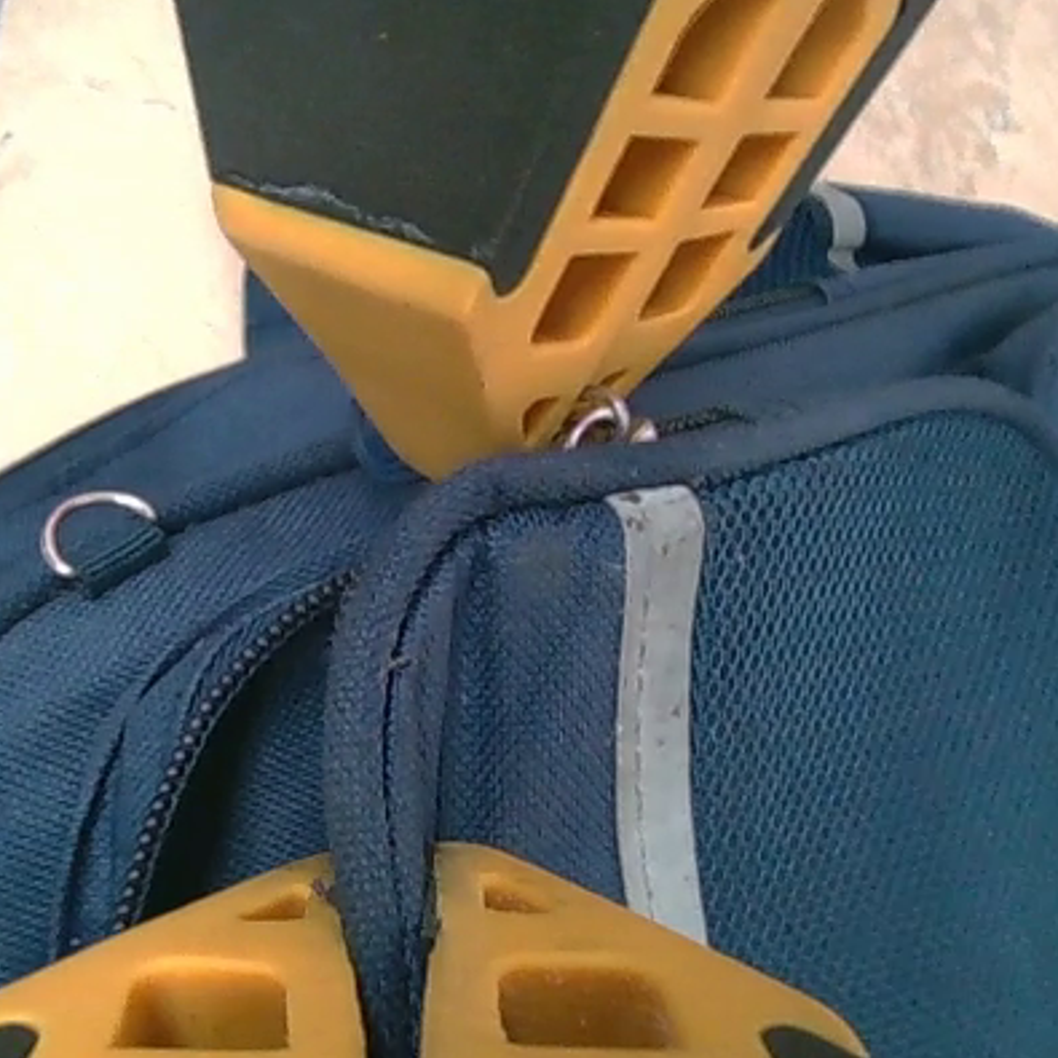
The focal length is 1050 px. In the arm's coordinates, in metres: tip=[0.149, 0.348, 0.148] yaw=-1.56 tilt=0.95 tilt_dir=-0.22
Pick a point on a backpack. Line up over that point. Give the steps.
Backpack: pixel (855, 676)
Where the gripper would land: (210, 984)
Error right in the picture ≈ 0.049 m
Error up in the picture ≈ 0.025 m
Picture right, in the arm's axes = (cos(yaw), sin(yaw)) = (cos(-1.56), sin(-1.56)) = (0.011, -1.000)
Picture up, in the arm's axes = (-sin(yaw), cos(yaw)) = (1.000, 0.011)
Move = error right * picture right + error up * picture up = 0.049 * (0.011, -1.000) + 0.025 * (1.000, 0.011) = (0.026, -0.049) m
New position = tip + move = (0.149, 0.348) + (0.026, -0.049) = (0.175, 0.299) m
Length of the move = sqrt(0.026^2 + (-0.049)^2) = 0.055 m
Lined up before moving (within 0.02 m)? 0.055 >= 0.02, so no
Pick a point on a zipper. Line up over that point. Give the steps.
Zipper: pixel (212, 703)
Where the gripper would land: (210, 984)
Error right in the picture ≈ -0.018 m
Error up in the picture ≈ 0.021 m
Picture right, in the arm's axes = (cos(yaw), sin(yaw)) = (cos(-1.56), sin(-1.56)) = (0.011, -1.000)
Picture up, in the arm's axes = (-sin(yaw), cos(yaw)) = (1.000, 0.011)
Move = error right * picture right + error up * picture up = -0.018 * (0.011, -1.000) + 0.021 * (1.000, 0.011) = (0.021, 0.018) m
New position = tip + move = (0.149, 0.348) + (0.021, 0.018) = (0.170, 0.366) m
Length of the move = sqrt(0.021^2 + 0.018^2) = 0.028 m
Lined up before moving (within 0.02 m)? 0.028 >= 0.02, so no
